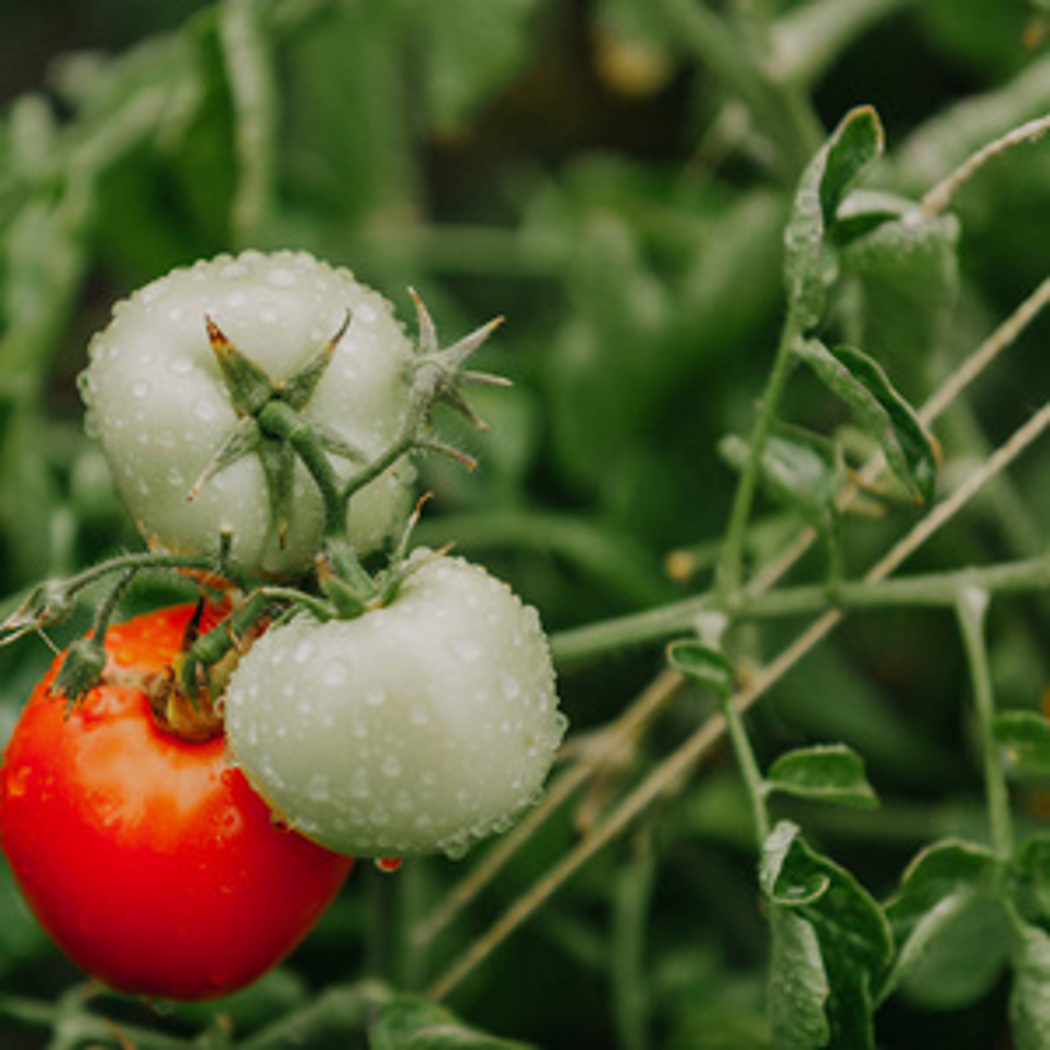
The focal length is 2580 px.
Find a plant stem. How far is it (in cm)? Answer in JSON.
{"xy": [754, 467], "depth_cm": 49.0}
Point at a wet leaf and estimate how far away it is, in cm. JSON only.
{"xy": [880, 411], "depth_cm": 46.1}
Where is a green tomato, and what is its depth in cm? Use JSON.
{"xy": [400, 715], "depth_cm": 41.8}
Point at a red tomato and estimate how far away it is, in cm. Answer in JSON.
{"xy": [152, 838], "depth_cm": 45.6}
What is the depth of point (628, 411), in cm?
65.7
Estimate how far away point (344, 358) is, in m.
0.448
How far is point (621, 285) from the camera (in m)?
0.652
